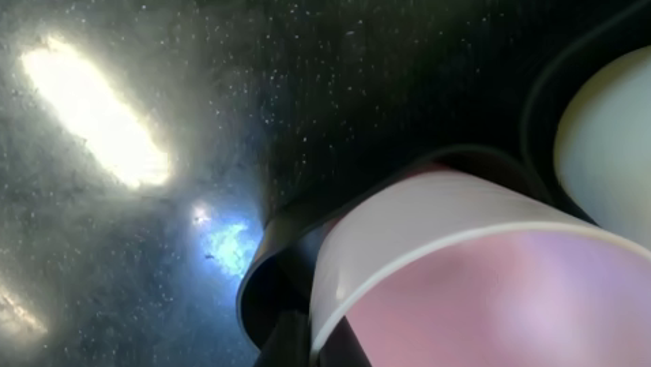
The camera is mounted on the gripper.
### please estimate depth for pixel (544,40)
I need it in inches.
6.2 in.

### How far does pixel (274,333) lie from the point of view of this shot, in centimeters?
8.4 cm.

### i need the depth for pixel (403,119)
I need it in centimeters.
15.7 cm.

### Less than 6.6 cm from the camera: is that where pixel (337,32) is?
No.

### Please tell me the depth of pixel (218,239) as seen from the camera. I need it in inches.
6.2 in.

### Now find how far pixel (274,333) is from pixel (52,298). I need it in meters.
0.116 m.

